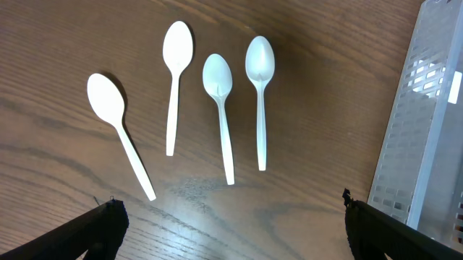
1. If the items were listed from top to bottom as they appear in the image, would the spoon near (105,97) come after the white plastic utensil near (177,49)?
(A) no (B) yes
B
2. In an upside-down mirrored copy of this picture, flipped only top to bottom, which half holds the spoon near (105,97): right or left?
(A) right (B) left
B
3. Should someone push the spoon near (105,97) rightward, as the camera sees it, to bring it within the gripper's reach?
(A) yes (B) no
A
